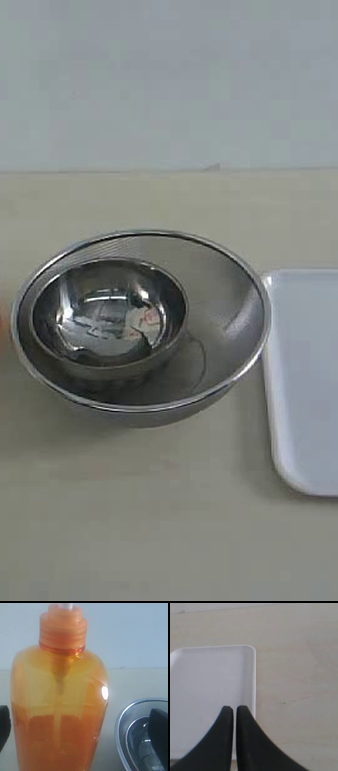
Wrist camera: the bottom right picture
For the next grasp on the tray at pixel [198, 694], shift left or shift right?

Left.

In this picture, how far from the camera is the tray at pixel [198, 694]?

367 mm.

